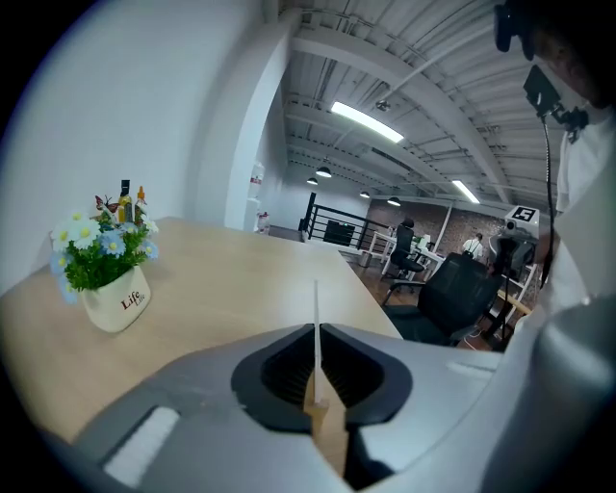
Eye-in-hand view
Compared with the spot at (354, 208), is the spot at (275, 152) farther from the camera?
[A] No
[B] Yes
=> A
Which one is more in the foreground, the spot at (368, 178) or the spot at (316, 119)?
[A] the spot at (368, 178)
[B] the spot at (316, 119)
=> B
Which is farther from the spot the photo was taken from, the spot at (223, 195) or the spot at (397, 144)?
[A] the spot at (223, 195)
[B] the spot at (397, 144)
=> B
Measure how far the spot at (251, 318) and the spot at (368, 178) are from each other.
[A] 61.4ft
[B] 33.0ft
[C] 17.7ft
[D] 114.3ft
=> C
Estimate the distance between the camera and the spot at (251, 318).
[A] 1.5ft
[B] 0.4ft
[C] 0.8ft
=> C
